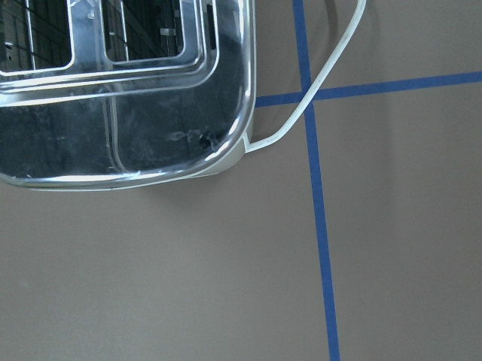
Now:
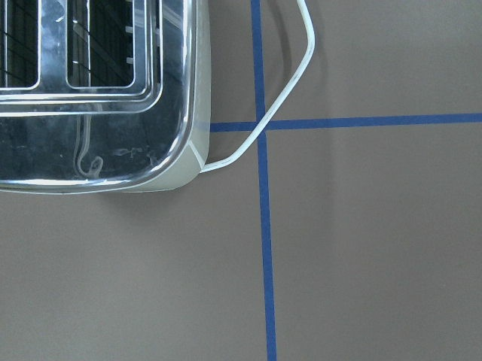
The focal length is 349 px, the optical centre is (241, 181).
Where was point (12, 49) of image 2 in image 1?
[36, 27]
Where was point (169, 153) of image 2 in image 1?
[231, 133]
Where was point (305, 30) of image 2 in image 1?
out of view
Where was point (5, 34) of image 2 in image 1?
[28, 9]
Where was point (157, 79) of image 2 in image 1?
[211, 44]
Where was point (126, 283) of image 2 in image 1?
[173, 275]
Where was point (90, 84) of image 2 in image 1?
[129, 59]
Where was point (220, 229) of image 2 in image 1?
[269, 213]
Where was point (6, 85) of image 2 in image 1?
[34, 68]
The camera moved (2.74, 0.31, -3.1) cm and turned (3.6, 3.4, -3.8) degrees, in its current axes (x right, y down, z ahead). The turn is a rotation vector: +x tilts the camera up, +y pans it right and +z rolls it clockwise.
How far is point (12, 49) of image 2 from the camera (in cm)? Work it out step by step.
In image 1: (36, 27)
Lens distortion: small
Corrected for the turn = (36, 27) rotated by (-3.6, -3.4, 3.8) degrees = (23, 34)
Shift in y = 34 - 49 = -15 px
Pixels from centre = 34 - 181 = -147 px
Depth = (focal length * move down - pixels from centre * move ahead) / shift = (349 * 0.31 - (-147) * (-3.1)) / (-15) = (108.19 - 455.7) / (-15) = -347.51 / (-15) = 23.2 cm
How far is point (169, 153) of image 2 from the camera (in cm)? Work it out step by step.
In image 1: (231, 133)
Lens distortion: small
Corrected for the turn = (231, 133) rotated by (-3.6, -3.4, 3.8) degrees = (213, 154)
Shift in x = 213 - 169 = 44 px
Pixels from centre = 213 - 241 = -28 px
Depth = (focal length * move right - pixels from centre * move ahead) / shift = (349 * 2.74 - (-28) * (-3.1)) / 44 = (956.26 - 86.8) / 44 = 869.46 / 44 = 19.8 cm
